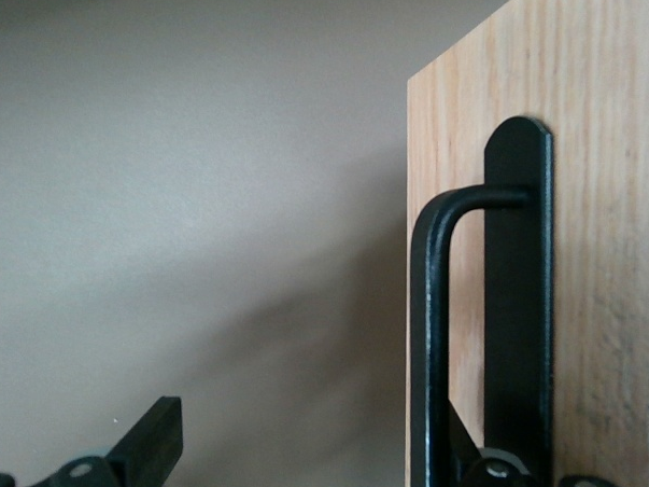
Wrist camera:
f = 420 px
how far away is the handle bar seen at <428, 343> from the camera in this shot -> 11.2cm
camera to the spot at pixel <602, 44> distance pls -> 10.6cm
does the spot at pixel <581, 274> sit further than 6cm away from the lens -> yes
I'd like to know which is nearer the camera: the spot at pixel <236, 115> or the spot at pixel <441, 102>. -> the spot at pixel <441, 102>
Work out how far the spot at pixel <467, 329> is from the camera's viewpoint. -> 15.8cm
